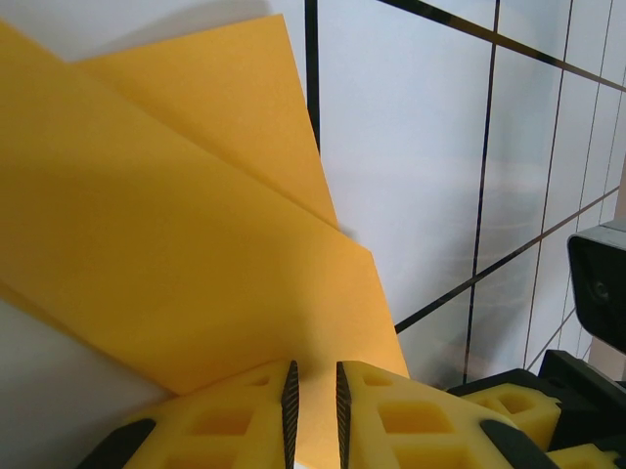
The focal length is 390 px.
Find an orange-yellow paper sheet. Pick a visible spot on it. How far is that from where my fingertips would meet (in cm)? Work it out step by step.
Where the fingertips would meet: pixel (317, 377), depth ≈ 9.4 cm
Orange-yellow paper sheet: pixel (161, 254), depth ≈ 6.5 cm
Ahead = object depth - fingertip depth = 6.5 - 9.4 = -2.9 cm
Right of the fingertips ≈ -2.7 cm
Down from the fingertips ≈ -3.1 cm
Total distance = sqrt(ahead^2 + right^2 + down^2) = sqrt((-2.9)^2 + (-2.7)^2 + (-3.1)^2) = 5.0 cm
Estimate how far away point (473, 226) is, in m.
0.163
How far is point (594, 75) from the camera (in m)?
0.271
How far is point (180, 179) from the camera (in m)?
0.065
